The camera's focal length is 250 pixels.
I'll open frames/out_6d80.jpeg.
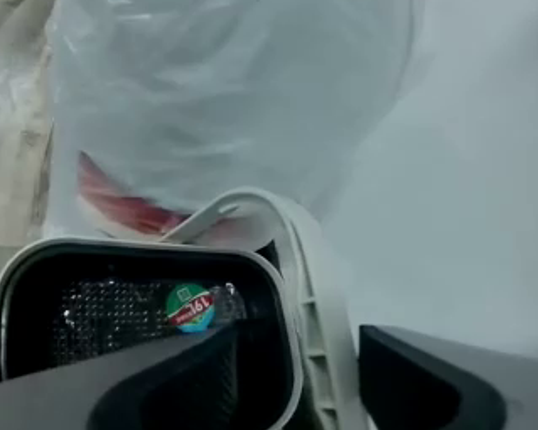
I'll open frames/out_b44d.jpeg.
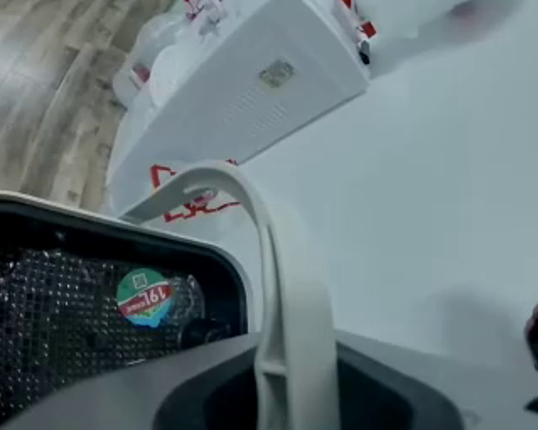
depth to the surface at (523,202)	26.3 cm.
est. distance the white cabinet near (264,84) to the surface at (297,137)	17.3 cm.
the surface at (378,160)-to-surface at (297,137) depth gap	16.3 cm.
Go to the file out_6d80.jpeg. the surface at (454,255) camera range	21.0 cm.
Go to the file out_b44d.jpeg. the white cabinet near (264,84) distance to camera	47.0 cm.
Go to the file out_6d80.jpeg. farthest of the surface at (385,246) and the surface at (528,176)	The surface at (385,246).
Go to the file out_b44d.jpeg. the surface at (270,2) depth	31.3 cm.
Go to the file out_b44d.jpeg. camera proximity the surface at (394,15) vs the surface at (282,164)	The surface at (394,15).
